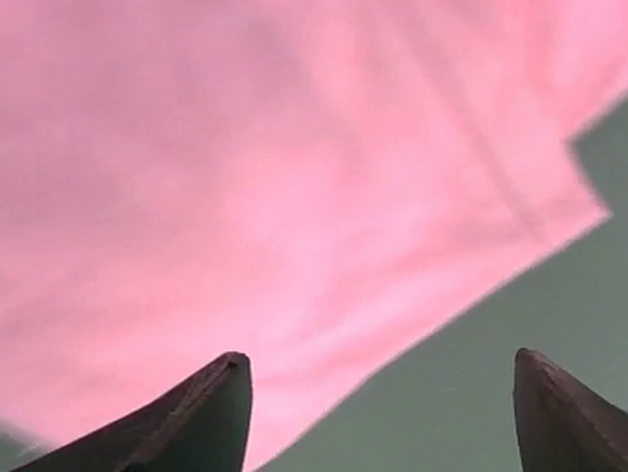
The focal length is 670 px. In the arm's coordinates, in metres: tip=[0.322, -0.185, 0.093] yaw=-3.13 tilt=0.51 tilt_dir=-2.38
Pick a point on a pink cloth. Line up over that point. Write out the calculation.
Pink cloth: pixel (153, 118)
Going straight down, the gripper lands at: (289, 230)
Offset right in the picture ≈ -0.034 m
Offset up in the picture ≈ 0.040 m
Picture right, in the arm's axes = (cos(yaw), sin(yaw)) = (cos(-3.13), sin(-3.13)) = (-1.000, -0.012)
Picture up, in the arm's axes = (-sin(yaw), cos(yaw)) = (0.012, -1.000)
Move = offset right × picture right + offset up × picture up = -0.034 × (-1.000, -0.012) + 0.040 × (0.012, -1.000) = (0.034, -0.040) m
Target = tip + move = (0.322, -0.185) + (0.034, -0.040) = (0.356, -0.225) m
Distance to move = √(0.034² + (-0.040)²) = 0.052 m
Lined up to begin with (within 0.02 m)? 0.052 ≥ 0.02, so no
